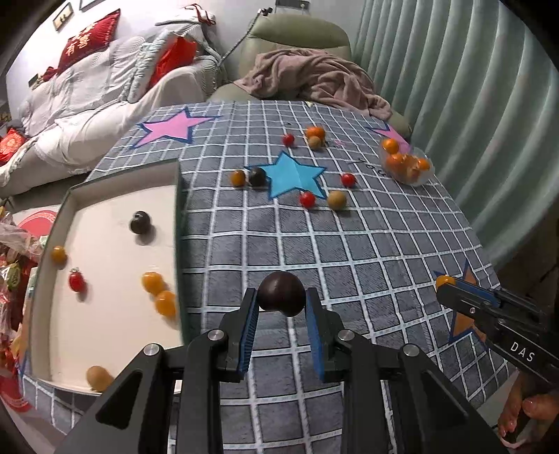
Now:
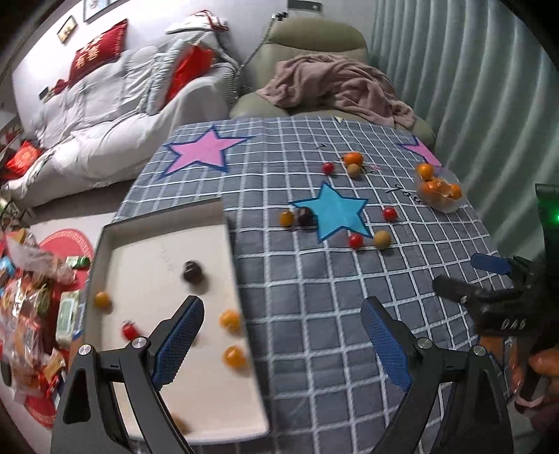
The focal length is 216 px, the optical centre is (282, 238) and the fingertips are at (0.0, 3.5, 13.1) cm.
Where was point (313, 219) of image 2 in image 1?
[266, 181]
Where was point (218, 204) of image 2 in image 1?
[173, 165]
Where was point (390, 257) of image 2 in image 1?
[347, 218]
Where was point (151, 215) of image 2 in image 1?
[110, 177]
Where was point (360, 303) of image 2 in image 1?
[309, 259]
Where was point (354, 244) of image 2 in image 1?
[306, 203]
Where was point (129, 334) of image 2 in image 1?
[73, 283]
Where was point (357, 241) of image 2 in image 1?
[309, 200]
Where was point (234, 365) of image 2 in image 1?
[165, 315]
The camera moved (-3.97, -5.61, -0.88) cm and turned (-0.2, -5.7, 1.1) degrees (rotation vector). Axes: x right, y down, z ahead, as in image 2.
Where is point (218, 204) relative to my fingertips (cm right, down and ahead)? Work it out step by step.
Same point in image 1: (173, 165)
Lens distortion: too large to triangulate
Depth by eye ≈ 29.4 cm
Right of the camera ≈ -9.0 cm
Down from the camera ≈ -4.9 cm
From the fingertips = (right, down, depth) − fingertips = (-9.0, -4.9, 29.4) − (0.0, 3.5, 13.1) = (-9.0, -8.4, 16.3) cm
Would closing now pinch that exact spot? no
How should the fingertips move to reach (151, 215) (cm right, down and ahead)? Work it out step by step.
Same point in image 1: (110, 177)
Lens distortion: too large to triangulate
Depth by eye ≈ 27.5 cm
Right of the camera ≈ -19.2 cm
Down from the camera ≈ -3.4 cm
From the fingertips = (right, down, depth) − fingertips = (-19.2, -3.4, 27.5) − (0.0, 3.5, 13.1) = (-19.2, -6.9, 14.4) cm
Would closing now pinch that exact spot? no
